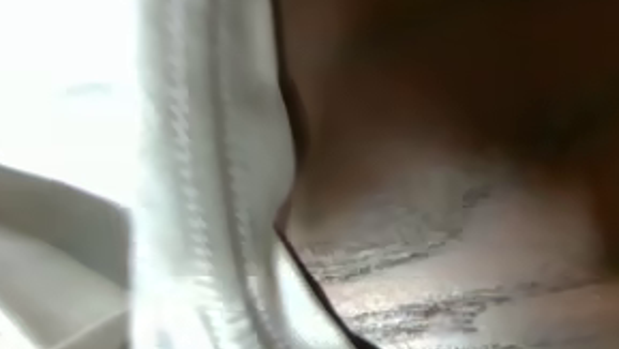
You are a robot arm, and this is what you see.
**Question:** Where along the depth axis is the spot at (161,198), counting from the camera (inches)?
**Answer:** 4.5in

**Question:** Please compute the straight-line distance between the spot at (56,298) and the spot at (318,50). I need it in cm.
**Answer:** 5.7cm

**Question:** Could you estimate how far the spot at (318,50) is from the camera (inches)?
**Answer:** 4.4in

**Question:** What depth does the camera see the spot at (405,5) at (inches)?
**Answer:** 4.2in

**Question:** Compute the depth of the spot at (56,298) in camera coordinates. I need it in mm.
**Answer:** 114mm

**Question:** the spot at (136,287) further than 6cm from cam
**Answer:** Yep

